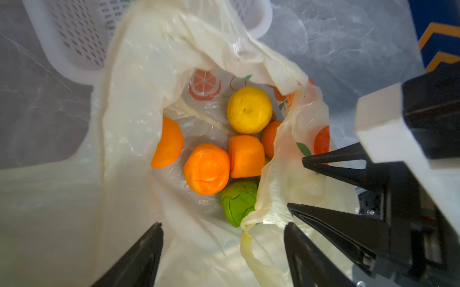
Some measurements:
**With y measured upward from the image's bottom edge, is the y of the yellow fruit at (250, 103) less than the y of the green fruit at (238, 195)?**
no

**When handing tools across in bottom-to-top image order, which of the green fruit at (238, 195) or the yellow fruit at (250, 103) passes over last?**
the yellow fruit

